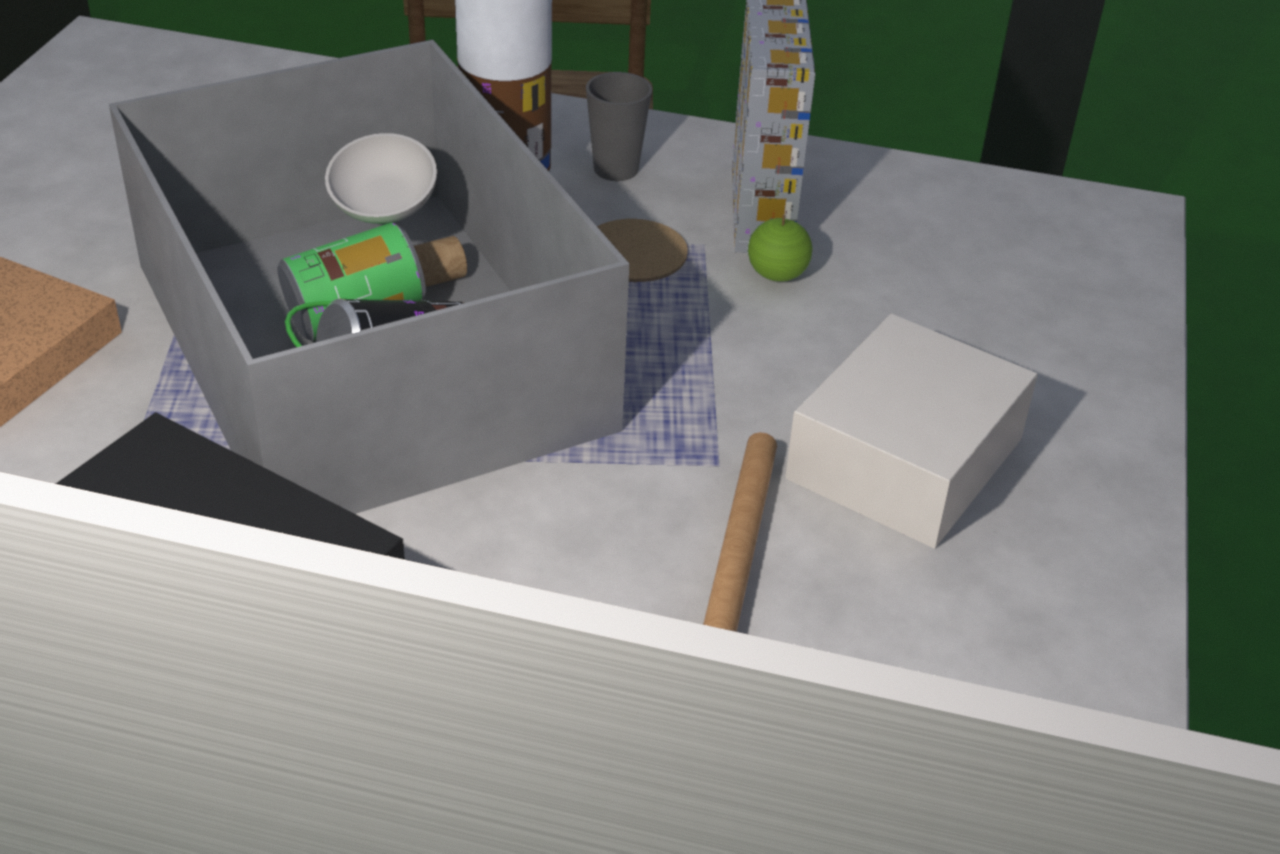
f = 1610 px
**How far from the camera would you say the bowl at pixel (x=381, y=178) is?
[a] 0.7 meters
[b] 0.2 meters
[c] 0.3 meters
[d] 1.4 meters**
[d] 1.4 meters

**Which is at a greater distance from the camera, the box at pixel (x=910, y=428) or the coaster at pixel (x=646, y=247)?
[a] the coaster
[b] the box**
[a] the coaster

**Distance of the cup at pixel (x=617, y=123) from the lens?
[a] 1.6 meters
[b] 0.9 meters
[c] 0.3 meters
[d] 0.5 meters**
[a] 1.6 meters

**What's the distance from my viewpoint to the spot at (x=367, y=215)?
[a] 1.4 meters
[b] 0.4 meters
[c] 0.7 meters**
[a] 1.4 meters

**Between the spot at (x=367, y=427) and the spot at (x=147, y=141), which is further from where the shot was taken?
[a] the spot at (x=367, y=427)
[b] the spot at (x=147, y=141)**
[b] the spot at (x=147, y=141)

